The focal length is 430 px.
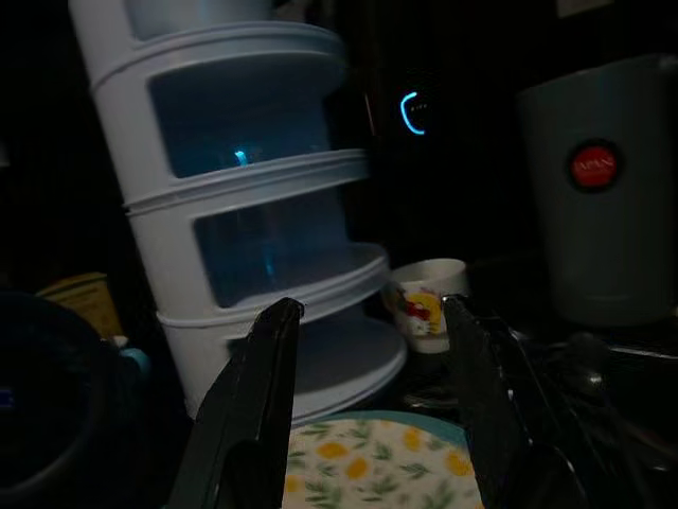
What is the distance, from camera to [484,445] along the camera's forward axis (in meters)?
0.080

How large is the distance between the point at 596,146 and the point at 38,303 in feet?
1.487

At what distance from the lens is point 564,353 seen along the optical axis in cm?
35.4

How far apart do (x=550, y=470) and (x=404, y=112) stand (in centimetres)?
50.4

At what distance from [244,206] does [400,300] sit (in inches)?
7.40

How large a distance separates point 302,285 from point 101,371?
0.159 meters

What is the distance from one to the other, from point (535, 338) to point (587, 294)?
2.53 inches

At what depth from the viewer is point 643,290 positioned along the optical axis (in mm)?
393

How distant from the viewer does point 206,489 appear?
2.30 inches

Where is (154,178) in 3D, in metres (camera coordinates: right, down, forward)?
(-0.144, -0.055, 0.326)

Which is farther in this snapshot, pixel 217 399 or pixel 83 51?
pixel 83 51

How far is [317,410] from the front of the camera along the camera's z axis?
335 mm

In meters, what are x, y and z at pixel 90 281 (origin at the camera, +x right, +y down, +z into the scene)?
(-0.283, 0.034, 0.478)

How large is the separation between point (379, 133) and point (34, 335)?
0.407 m

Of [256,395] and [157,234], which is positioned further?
[157,234]

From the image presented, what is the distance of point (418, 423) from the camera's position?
261 mm

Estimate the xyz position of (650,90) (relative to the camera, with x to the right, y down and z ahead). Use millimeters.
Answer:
(253, -132, 355)

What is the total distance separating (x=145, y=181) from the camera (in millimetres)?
330

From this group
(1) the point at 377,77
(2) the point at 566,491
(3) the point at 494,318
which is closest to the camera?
(2) the point at 566,491

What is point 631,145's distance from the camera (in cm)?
36.2

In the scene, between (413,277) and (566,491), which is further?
(413,277)

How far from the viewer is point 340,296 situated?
0.342 metres

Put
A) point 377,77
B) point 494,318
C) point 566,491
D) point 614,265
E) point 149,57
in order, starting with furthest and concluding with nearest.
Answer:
point 377,77 > point 614,265 > point 149,57 > point 494,318 > point 566,491
